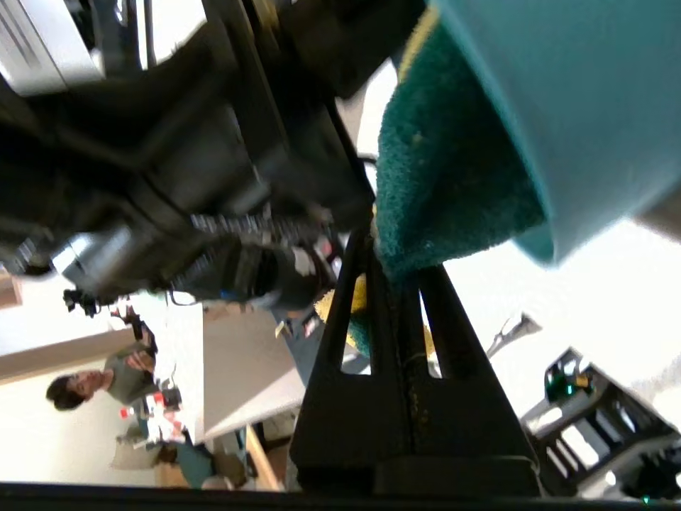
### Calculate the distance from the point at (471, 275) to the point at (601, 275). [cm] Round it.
11 cm

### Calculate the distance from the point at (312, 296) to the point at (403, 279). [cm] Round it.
48 cm

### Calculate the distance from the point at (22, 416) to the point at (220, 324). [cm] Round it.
241 cm

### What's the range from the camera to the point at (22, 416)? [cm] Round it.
306 cm

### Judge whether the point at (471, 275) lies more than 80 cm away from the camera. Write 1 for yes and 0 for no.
0

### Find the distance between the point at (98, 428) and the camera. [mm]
3355 mm

